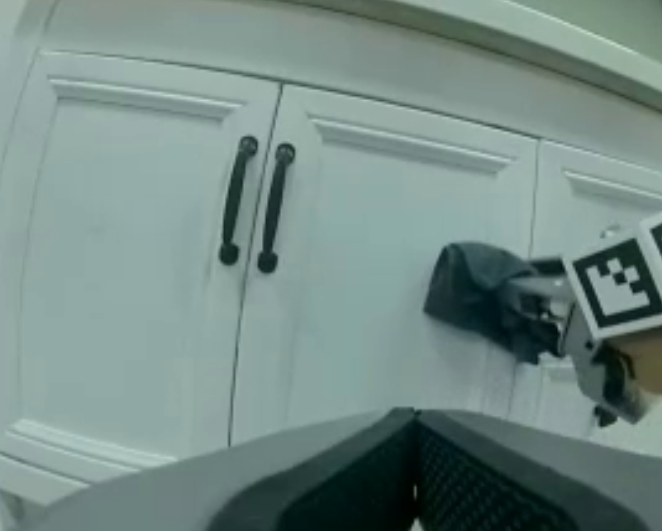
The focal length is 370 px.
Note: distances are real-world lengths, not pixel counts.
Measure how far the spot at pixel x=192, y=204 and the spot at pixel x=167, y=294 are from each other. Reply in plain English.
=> 8.6 cm
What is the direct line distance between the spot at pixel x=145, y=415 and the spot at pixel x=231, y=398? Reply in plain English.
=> 9.1 cm
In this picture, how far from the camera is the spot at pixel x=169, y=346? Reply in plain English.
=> About 35.2 cm from the camera.
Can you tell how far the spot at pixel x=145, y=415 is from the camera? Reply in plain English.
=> It's roughly 35.3 cm from the lens.
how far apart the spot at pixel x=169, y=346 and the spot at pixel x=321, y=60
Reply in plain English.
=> Just about 31.5 cm.
